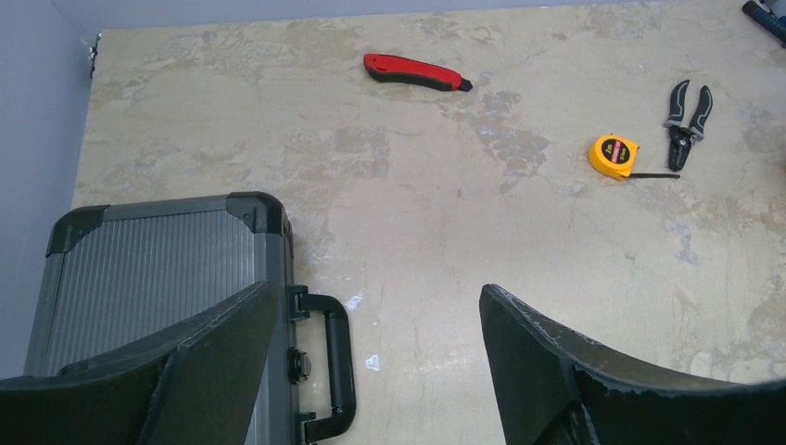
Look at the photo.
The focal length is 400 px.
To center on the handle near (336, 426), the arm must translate left.
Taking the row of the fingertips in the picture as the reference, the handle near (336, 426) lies below it.
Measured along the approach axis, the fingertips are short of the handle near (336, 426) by 0.031m.
